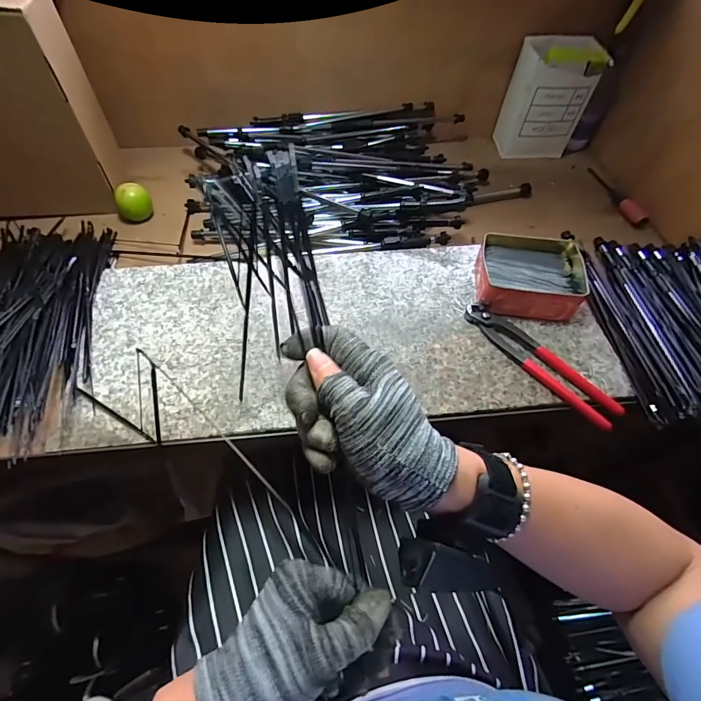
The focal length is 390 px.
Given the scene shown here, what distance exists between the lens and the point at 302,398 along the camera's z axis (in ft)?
0.792

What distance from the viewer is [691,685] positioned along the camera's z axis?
220 mm

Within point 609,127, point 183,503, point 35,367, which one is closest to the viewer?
point 35,367

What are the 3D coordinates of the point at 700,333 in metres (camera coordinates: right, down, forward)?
(0.418, -0.021, 0.468)

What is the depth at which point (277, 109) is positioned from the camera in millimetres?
763

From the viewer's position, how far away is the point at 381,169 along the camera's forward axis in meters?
0.640

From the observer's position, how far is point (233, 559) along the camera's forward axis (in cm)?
46.2

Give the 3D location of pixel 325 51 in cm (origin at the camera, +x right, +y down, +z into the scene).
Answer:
(-4.5, -54.5, 71.6)

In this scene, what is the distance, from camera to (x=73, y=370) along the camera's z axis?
0.450 metres

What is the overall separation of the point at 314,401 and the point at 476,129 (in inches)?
29.32

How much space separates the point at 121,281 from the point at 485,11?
69.9 centimetres

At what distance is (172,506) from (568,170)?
110.6 cm

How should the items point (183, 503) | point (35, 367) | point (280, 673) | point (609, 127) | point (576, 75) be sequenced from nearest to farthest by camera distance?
point (280, 673) → point (35, 367) → point (576, 75) → point (609, 127) → point (183, 503)

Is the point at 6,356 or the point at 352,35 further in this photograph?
the point at 352,35

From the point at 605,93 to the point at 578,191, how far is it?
18.2 cm

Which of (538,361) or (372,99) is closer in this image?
(538,361)

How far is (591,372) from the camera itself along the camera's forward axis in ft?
1.490

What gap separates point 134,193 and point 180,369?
0.332 meters

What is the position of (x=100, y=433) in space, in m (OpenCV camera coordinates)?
(-0.260, 0.086, 0.408)

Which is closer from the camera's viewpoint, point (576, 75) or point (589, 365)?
point (589, 365)

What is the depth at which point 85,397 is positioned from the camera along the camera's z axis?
428 millimetres

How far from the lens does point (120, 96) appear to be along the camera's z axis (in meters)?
0.647

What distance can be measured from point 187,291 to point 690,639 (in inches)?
22.07
